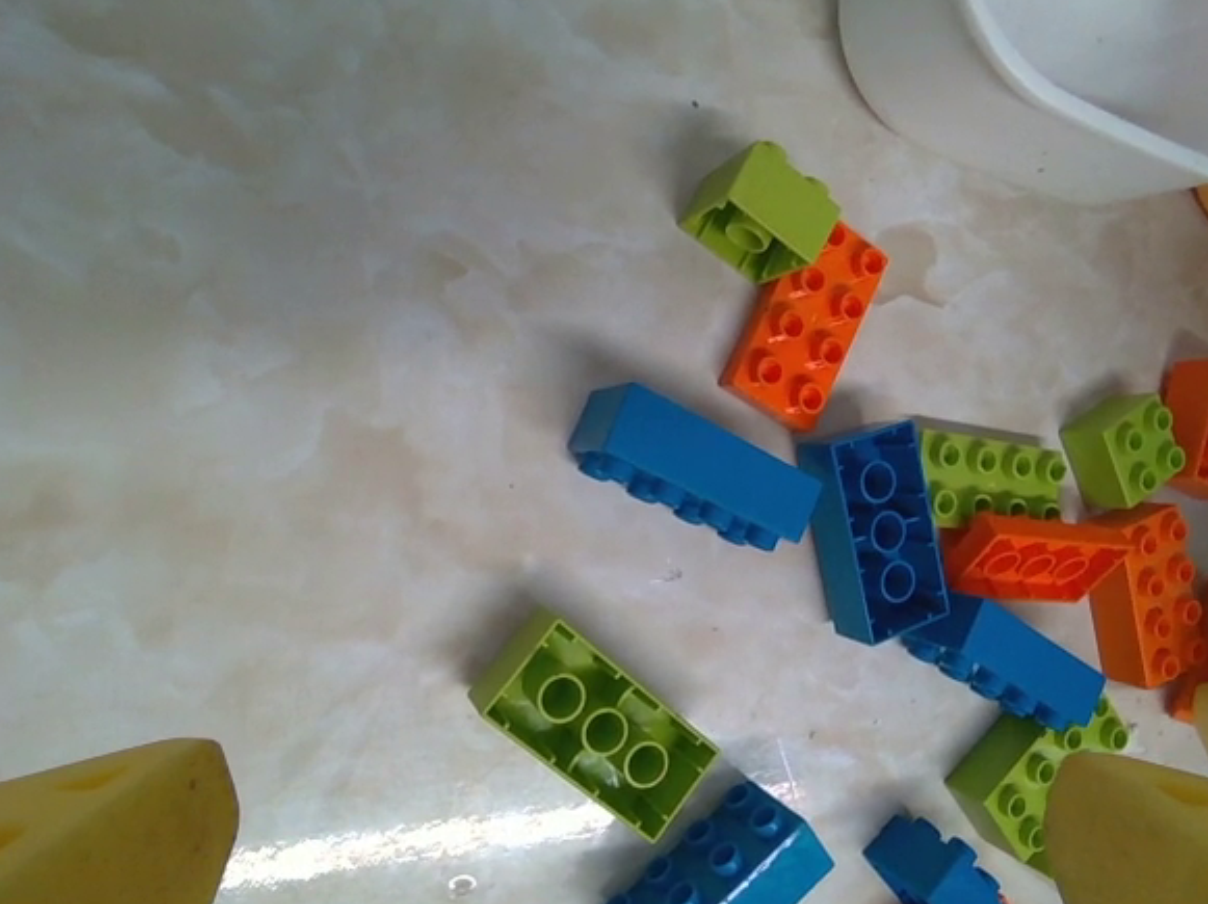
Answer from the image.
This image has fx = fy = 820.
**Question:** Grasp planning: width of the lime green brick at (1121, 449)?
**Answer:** about 3.7 cm

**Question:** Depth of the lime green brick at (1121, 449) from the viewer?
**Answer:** about 28.8 cm

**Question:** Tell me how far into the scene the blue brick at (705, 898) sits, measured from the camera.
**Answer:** about 22.6 cm

